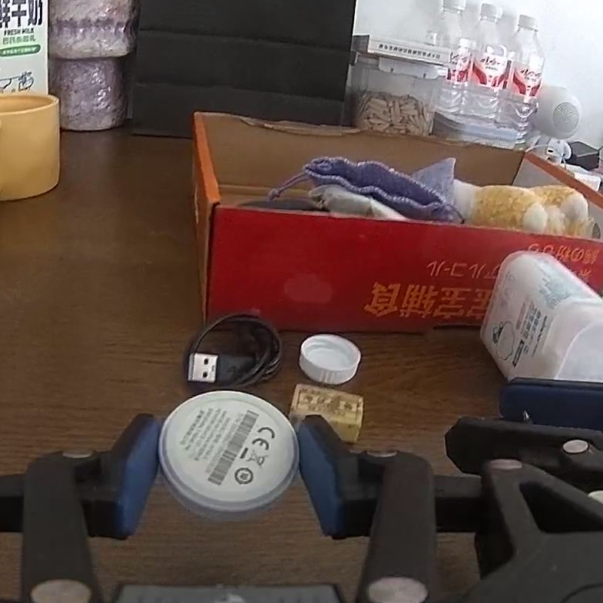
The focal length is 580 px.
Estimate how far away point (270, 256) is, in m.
0.29
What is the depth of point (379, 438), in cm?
24.5
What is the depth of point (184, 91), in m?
0.66
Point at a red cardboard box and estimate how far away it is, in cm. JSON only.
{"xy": [304, 270], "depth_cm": 29.3}
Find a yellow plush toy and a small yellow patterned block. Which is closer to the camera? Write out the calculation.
Yellow plush toy: pixel (518, 208), depth ≈ 32.4 cm
Small yellow patterned block: pixel (342, 409), depth ≈ 24.3 cm
Comparison: 24.3 < 32.4
Closer: small yellow patterned block
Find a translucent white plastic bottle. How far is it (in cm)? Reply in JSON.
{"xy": [488, 76], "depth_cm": 71.4}
